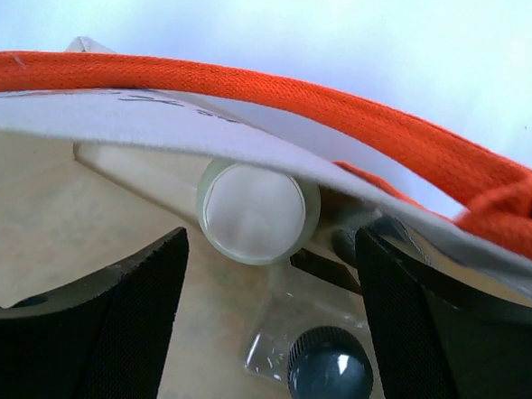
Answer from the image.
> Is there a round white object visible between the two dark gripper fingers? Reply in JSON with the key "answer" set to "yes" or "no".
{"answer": "yes"}
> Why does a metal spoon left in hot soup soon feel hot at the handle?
Metal conducts heat well, so heat travels from the soup up to the handle.
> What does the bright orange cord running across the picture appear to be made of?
Woven fabric
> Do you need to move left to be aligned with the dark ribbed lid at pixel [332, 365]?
No
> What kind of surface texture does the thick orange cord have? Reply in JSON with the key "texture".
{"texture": "woven"}
